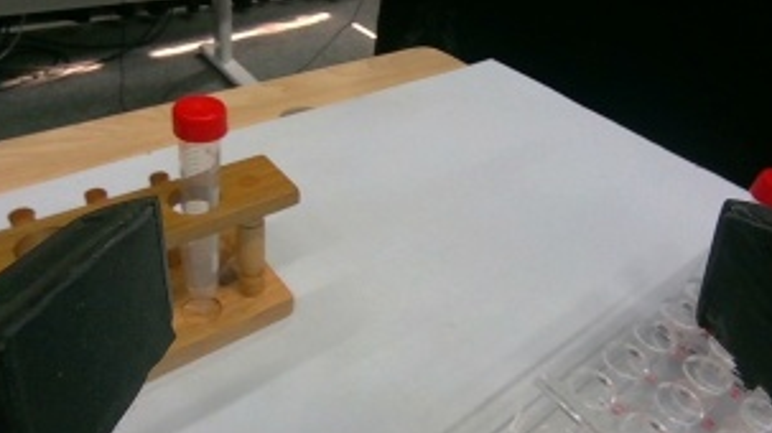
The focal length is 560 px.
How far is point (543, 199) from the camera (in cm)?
43.0
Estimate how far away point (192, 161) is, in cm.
22.4
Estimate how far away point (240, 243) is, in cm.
27.4
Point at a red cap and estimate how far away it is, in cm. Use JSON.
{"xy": [200, 115], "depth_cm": 21.3}
